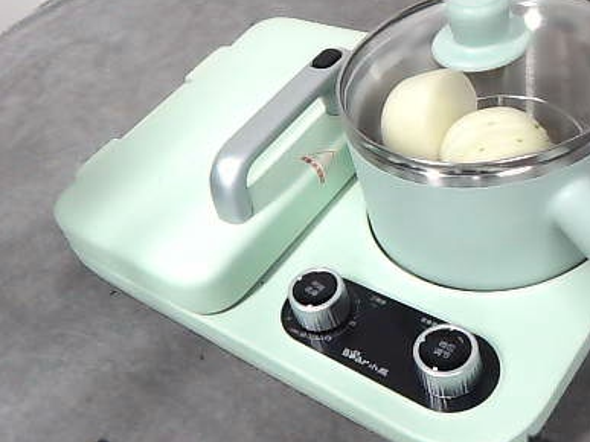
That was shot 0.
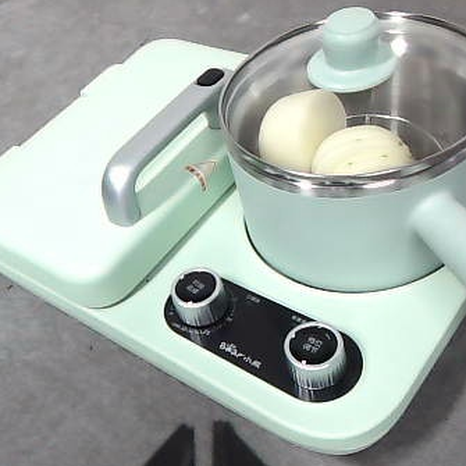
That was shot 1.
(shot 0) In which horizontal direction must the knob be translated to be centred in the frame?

left

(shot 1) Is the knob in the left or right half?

right

